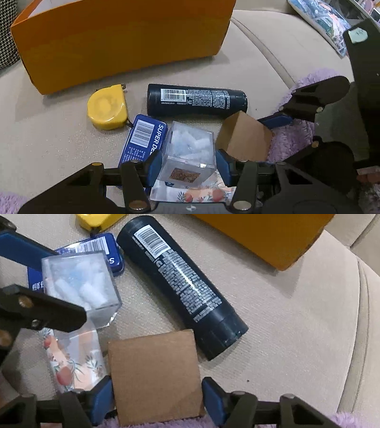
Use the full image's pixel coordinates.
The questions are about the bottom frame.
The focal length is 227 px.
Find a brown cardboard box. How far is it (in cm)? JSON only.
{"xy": [155, 374], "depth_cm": 12.3}
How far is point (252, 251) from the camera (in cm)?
21.6
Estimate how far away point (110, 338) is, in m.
0.181
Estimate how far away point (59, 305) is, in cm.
9.3
